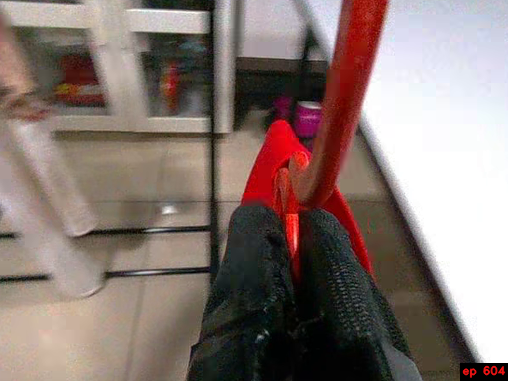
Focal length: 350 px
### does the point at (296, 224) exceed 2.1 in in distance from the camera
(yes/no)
Yes

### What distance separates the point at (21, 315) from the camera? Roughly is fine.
Roughly 33 in

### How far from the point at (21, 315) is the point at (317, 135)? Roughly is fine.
Roughly 40 in

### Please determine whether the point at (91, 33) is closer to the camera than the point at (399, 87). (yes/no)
No

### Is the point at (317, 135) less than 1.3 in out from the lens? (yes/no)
No

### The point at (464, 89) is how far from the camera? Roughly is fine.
Roughly 13 in

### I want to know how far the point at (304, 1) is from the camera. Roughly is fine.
Roughly 18 in

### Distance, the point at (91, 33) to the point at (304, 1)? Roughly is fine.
Roughly 32 in

